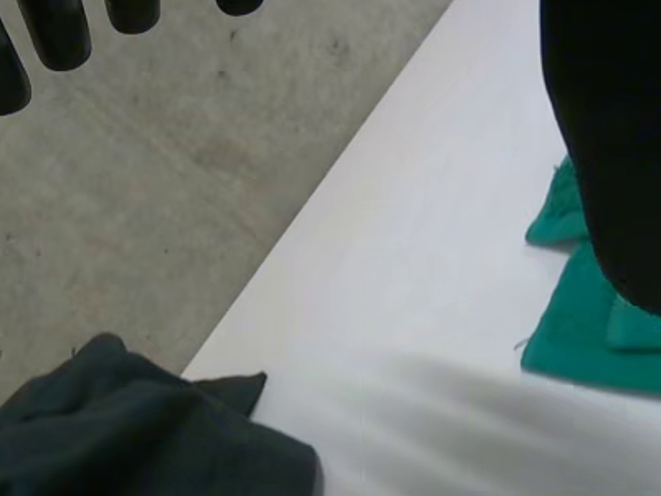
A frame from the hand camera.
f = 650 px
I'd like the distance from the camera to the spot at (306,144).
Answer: ~69.8 centimetres
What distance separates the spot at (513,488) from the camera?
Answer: ~24.7 centimetres
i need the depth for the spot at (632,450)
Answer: ~22.3 centimetres
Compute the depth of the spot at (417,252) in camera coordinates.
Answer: ~42.3 centimetres
